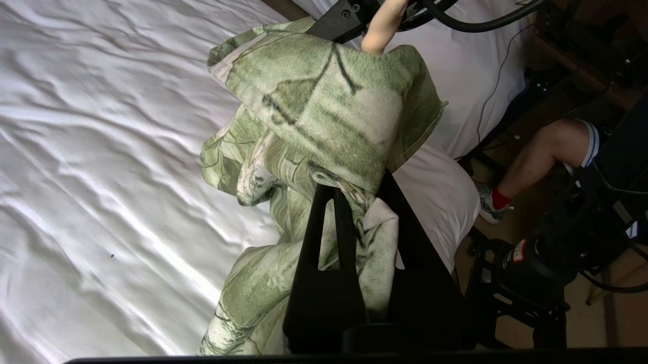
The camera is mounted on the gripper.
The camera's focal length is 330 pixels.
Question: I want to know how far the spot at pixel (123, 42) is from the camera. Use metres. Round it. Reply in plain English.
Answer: The camera sees the spot at pixel (123, 42) at a depth of 0.51 metres.

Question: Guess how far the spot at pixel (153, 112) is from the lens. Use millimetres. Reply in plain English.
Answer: From the viewpoint of this photo, the spot at pixel (153, 112) is 460 millimetres away.

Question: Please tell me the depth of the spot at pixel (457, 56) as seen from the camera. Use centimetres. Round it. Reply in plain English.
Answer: The spot at pixel (457, 56) appears at a camera distance of 106 centimetres.

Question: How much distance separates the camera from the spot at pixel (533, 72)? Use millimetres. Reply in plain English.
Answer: The camera is separated from the spot at pixel (533, 72) by 1124 millimetres.

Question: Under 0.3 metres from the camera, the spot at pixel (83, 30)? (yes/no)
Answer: No

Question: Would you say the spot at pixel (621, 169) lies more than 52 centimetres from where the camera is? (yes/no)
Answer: No

